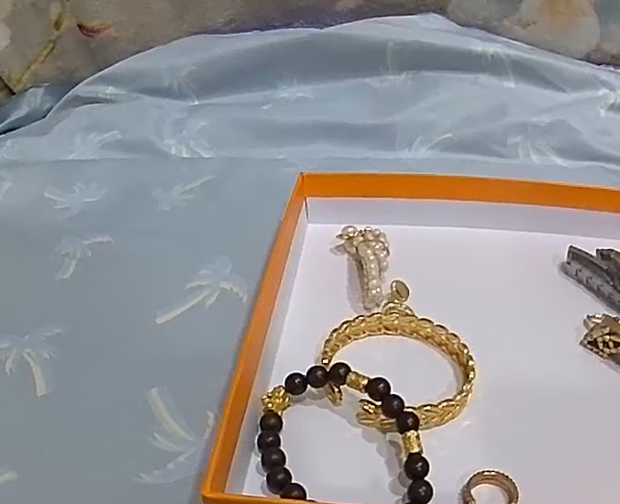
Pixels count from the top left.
Does pixel (403, 142) fall at a range of less than 85 cm from the camera?
Answer:
Yes.
Determine whether pixel (348, 416) or pixel (217, 258) is closer to the camera.
Answer:
Pixel (348, 416).
depth from camera for pixel (88, 145)
Answer:
44.3 cm.
What depth does the camera see pixel (448, 457) at?
Answer:
17.4 cm.
How far does the camera sit from pixel (455, 272)?
Answer:
27.2 cm.
How far does the camera sit from pixel (235, 246)?
Answer:
30.3 cm.
If I drew a straight line from pixel (235, 246) to pixel (217, 258), how long would it be?
Answer:
1.4 cm.
what is distance between pixel (88, 145) and pixel (403, 142)
Answer:
25.3 cm.
